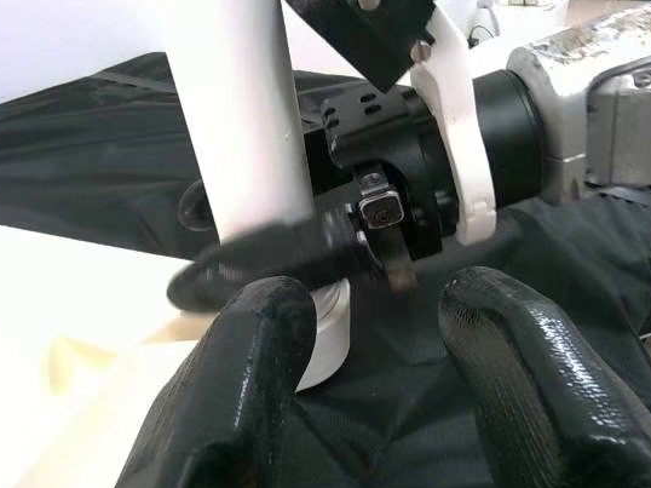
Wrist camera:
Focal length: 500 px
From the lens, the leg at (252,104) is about 149 millimetres away.
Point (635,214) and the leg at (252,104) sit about 272 millimetres from each other.
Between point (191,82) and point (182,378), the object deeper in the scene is point (191,82).
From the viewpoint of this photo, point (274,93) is 150 millimetres away.
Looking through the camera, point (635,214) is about 309 millimetres away.
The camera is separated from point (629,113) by 146 millimetres.
